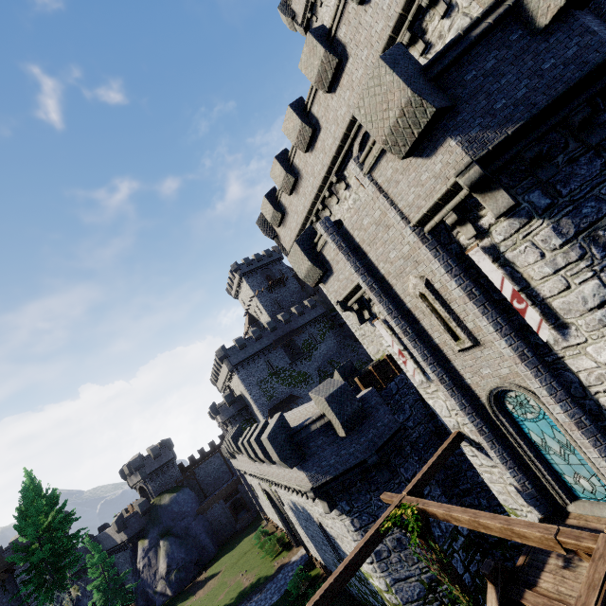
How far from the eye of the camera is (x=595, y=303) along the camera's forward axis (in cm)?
658

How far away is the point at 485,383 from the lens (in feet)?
31.2

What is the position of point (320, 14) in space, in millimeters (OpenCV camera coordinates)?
(1384, -22778, 23938)

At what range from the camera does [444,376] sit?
10203 mm

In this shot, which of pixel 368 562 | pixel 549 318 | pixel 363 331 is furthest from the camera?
pixel 363 331

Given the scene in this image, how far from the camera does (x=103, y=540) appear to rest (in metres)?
47.2

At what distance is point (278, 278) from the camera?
59781mm

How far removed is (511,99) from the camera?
658cm

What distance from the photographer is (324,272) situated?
493 inches

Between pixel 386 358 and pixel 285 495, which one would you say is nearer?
pixel 386 358

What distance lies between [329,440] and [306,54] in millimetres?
16559

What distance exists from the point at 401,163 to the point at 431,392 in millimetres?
8327

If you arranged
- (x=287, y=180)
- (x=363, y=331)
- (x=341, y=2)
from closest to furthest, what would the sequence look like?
(x=341, y=2) < (x=287, y=180) < (x=363, y=331)

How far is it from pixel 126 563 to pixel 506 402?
6048cm

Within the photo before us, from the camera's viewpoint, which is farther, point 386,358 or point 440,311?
point 386,358

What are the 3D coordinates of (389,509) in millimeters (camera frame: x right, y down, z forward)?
(2719, 6492, 9508)

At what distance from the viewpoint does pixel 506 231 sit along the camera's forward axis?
7.27m

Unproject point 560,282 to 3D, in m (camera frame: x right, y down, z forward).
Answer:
(5.82, -0.46, 6.86)

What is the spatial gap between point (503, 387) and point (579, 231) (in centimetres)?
478

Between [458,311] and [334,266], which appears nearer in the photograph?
[458,311]

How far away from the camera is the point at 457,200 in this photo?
7.41 m

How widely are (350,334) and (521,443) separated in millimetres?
45726

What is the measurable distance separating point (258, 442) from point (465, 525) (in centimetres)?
1211
